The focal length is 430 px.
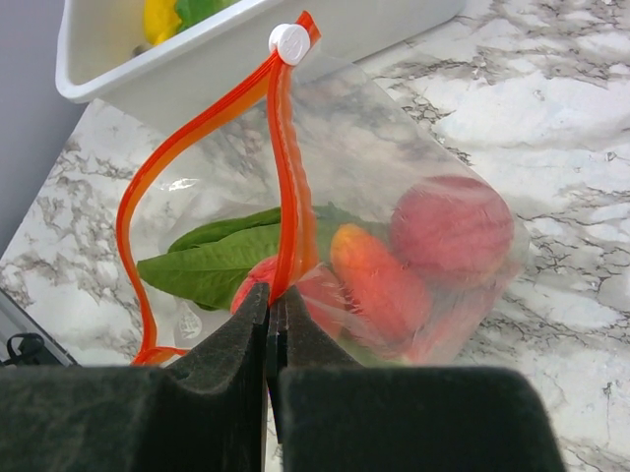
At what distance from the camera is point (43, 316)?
53.5 centimetres

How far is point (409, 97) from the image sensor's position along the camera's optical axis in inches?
16.83

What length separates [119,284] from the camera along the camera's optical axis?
50.1 centimetres

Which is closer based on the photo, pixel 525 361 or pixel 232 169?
pixel 525 361

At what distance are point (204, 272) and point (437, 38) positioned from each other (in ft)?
1.140

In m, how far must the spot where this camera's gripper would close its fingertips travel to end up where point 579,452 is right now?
0.282

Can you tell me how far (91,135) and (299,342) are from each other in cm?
62.7

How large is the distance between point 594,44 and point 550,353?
26.6 cm

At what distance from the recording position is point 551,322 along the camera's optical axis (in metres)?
0.329

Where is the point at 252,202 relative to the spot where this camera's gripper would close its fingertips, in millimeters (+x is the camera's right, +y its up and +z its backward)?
(-54, 56, -313)

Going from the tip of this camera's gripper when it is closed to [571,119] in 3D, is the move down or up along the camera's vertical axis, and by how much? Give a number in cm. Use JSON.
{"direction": "up", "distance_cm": 11.7}

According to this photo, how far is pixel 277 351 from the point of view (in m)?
0.090

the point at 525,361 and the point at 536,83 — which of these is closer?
the point at 525,361

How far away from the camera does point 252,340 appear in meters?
0.091

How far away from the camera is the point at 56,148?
65.0 cm

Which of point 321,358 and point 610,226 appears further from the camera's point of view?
point 610,226

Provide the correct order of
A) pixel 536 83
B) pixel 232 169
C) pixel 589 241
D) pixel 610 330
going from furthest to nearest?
pixel 232 169
pixel 536 83
pixel 589 241
pixel 610 330

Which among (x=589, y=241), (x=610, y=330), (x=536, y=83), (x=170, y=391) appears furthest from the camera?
(x=536, y=83)

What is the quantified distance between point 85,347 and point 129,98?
29.5 centimetres

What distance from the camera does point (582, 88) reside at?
1.214 feet

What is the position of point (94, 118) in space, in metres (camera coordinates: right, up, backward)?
(-0.325, 0.173, -0.609)

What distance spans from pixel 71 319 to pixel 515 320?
1.625 feet

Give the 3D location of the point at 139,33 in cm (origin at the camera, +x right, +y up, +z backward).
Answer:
(-22.9, 26.4, -54.3)

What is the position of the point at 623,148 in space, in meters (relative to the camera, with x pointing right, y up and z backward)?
(0.243, 0.069, -0.345)

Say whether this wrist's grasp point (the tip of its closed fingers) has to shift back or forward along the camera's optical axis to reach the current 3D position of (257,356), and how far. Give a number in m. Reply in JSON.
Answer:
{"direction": "back", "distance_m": 0.066}

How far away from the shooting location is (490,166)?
379mm

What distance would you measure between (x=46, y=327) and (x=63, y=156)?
0.831 feet
